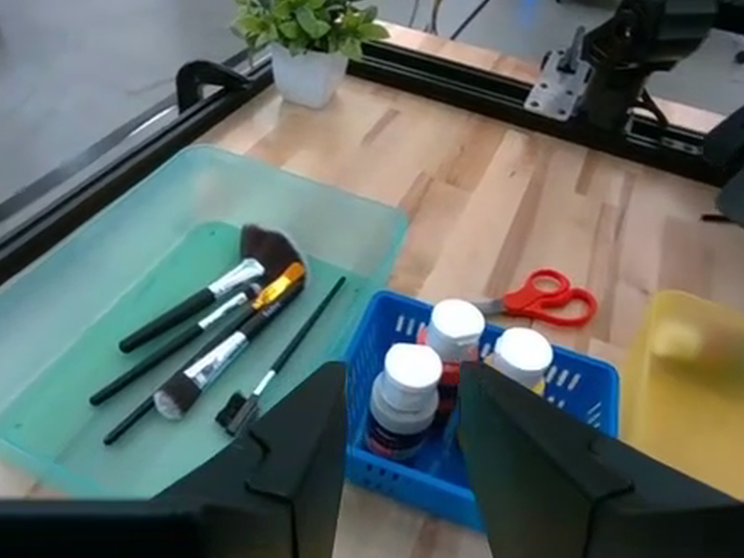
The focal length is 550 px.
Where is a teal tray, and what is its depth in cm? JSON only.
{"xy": [9, 372], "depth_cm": 33.1}
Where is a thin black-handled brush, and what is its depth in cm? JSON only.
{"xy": [239, 411], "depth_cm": 33.7}
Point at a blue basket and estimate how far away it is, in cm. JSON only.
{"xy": [424, 482], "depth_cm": 26.7}
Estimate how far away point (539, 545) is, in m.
0.071
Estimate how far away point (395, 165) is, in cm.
55.2
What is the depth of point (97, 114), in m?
2.166
